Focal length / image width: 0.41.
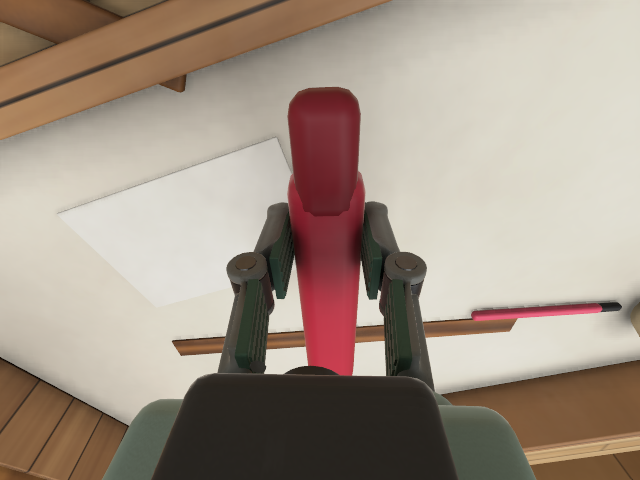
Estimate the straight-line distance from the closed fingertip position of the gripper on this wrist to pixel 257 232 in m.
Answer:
0.13

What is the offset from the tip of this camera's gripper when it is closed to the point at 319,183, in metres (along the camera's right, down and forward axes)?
(-0.004, -0.021, -0.031)

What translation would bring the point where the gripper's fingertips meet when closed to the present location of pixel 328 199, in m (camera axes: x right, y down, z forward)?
(0.000, -0.015, -0.027)

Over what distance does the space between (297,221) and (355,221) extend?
0.03 metres

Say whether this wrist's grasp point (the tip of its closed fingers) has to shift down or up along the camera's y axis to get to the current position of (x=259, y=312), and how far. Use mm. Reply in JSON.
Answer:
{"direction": "down", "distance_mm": 25}

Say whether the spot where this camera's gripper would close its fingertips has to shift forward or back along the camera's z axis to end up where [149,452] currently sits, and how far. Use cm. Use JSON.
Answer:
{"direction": "back", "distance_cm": 9.0}

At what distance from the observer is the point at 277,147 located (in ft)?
0.68

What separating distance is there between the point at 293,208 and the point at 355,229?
28mm

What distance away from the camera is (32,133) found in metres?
0.20

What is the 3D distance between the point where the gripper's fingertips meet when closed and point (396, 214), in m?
0.14

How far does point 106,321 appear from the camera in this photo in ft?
1.05

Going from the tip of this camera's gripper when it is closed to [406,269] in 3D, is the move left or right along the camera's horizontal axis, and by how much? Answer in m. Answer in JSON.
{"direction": "right", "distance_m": 0.027}

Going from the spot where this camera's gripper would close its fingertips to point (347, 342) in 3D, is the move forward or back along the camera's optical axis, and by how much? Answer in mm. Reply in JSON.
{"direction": "forward", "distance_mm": 36}

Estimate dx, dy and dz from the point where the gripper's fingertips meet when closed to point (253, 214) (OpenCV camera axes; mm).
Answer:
(-62, -21, 106)

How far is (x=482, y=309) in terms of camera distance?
0.34m

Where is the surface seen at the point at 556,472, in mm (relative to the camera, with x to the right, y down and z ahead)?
(893, 878, 1043)

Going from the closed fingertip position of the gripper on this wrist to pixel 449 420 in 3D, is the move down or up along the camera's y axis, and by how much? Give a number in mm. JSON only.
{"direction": "down", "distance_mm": 33}

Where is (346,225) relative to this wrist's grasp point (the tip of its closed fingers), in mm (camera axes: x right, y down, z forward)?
(8, -5, -18)

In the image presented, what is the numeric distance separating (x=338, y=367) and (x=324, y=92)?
167 mm

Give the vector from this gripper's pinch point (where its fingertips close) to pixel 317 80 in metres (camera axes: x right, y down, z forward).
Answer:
(-0.005, -0.106, 0.048)
